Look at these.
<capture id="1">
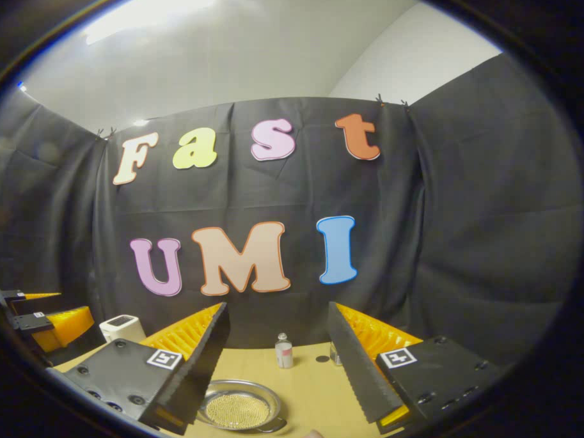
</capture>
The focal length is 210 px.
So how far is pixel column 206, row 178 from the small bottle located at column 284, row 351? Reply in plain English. The distance is about 848 mm.
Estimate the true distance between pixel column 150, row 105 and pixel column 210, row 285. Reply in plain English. ~2761 mm
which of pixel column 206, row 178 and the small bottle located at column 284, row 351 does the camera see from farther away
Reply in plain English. The farther one is pixel column 206, row 178.
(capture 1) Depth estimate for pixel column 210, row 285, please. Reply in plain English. It's about 750 mm away.
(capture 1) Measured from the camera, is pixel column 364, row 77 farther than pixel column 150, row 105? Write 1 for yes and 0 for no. 0
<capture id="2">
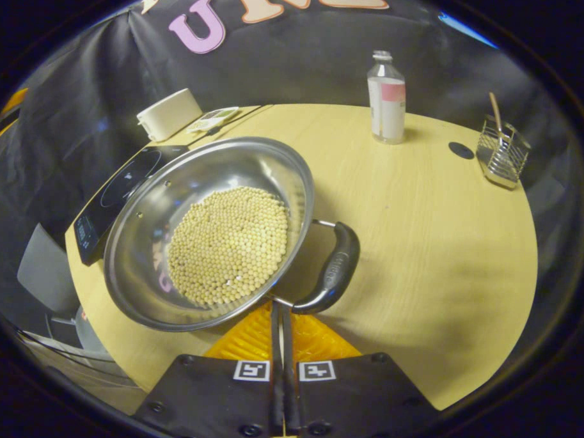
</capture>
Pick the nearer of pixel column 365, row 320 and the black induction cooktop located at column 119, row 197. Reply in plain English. Pixel column 365, row 320, by the look of it.
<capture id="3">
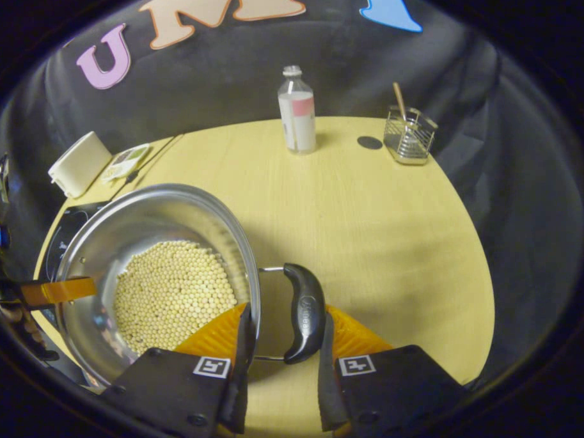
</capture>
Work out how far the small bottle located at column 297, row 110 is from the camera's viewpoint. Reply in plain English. 303 mm.
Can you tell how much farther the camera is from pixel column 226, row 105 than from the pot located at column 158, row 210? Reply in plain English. Close to 261 mm.
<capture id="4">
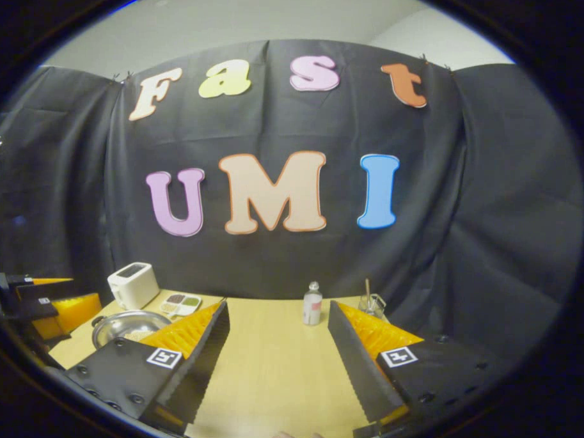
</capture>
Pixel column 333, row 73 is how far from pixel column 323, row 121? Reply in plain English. approx 280 mm
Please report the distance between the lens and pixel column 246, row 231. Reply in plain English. Depth: 747 mm.
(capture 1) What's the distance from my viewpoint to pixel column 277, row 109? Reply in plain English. About 928 mm from the camera.
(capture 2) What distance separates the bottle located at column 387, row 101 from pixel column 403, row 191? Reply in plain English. The distance is about 166 mm.
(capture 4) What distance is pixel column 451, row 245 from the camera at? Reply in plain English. Somewhere near 735 mm.
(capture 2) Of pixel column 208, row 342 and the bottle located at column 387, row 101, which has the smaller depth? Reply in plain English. That would be pixel column 208, row 342.
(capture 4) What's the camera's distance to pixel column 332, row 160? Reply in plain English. Close to 712 mm.
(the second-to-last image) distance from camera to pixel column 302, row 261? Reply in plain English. Depth: 261 mm.
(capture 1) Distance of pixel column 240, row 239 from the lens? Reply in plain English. Close to 797 mm.
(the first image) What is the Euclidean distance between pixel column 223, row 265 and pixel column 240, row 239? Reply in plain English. ~139 mm
